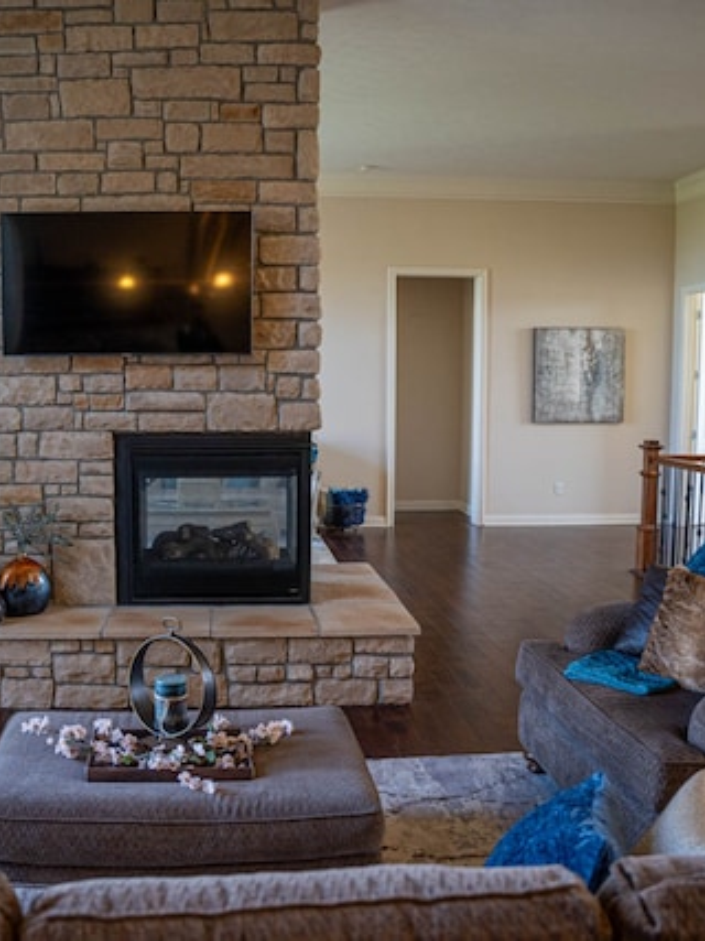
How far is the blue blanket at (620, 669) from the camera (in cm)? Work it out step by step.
Edge pixels: (570, 661), (677, 685)
Actual span ≈ 35.8 cm
Apparent span = sqrt((677 - 570)^2 + (685 - 661)^2) = 110 px
Focal length ≈ 970 px
Distance = focal length * actual span / apparent span = 970 * 35.8 / 110 = 315.7 cm
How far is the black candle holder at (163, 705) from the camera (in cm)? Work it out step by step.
Edge pixels: (169, 622), (169, 740)
Actual span ≈ 32.6 cm
Apparent span = 740 - 622 = 118 px
Distance = focal length * actual span / apparent span = 970 * 32.6 / 118 = 268.0 cm
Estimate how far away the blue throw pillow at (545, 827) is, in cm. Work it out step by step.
Edge pixels: (487, 856), (617, 856)
Actual span ≈ 19.5 cm
Apparent span = 617 - 487 = 130 px
Distance = focal length * actual span / apparent span = 970 * 19.5 / 130 = 145.5 cm
